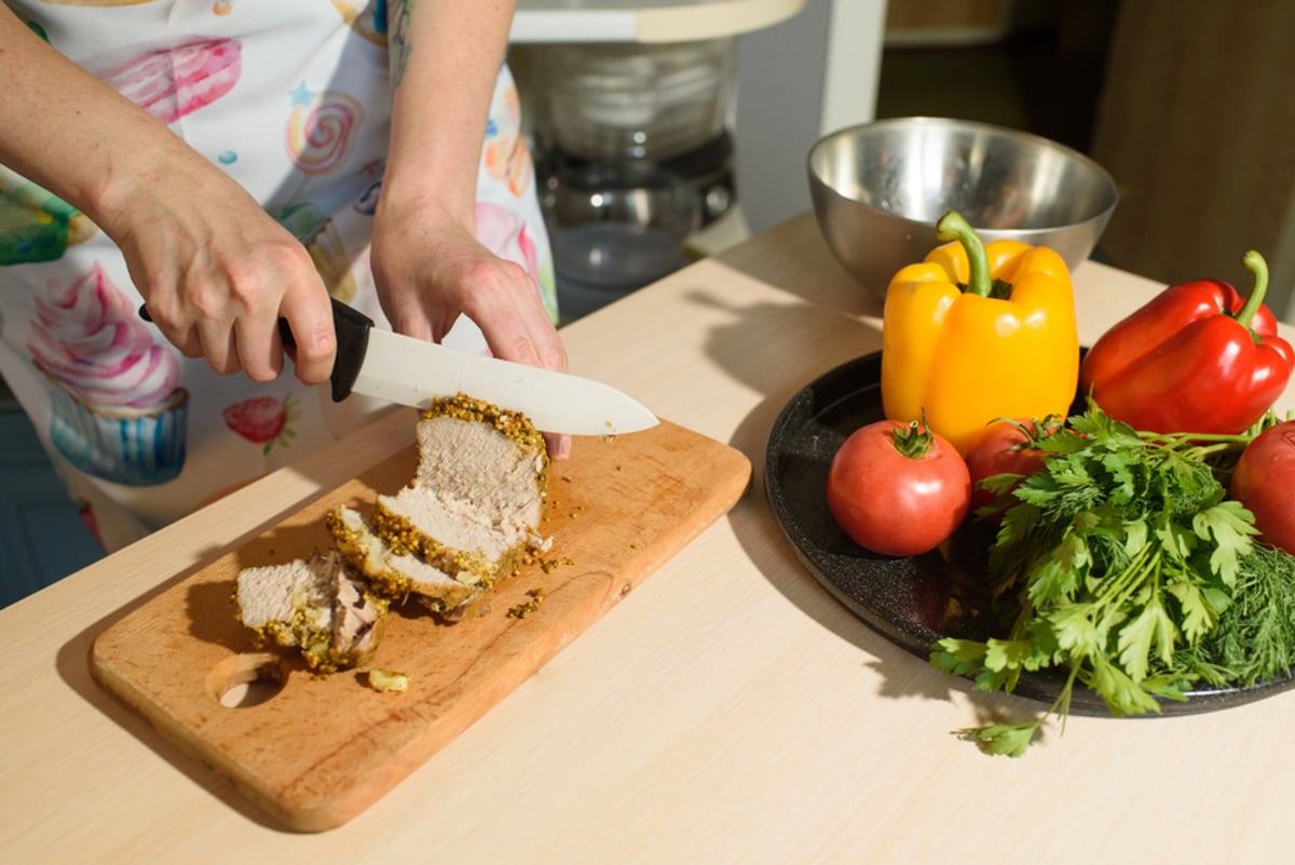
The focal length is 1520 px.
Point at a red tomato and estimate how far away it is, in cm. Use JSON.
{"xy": [898, 488], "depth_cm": 74.3}
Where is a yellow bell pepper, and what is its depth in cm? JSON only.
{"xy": [978, 336], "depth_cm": 82.6}
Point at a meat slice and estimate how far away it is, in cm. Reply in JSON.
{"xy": [471, 492], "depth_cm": 78.3}
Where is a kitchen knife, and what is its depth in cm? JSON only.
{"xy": [471, 376], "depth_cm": 79.5}
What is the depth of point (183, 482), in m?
1.021
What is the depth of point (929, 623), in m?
0.732
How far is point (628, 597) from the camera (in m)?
0.770
